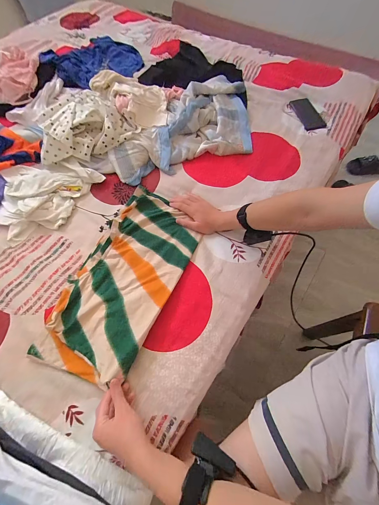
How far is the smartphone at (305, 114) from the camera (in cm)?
82.5
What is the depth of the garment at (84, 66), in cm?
103.6
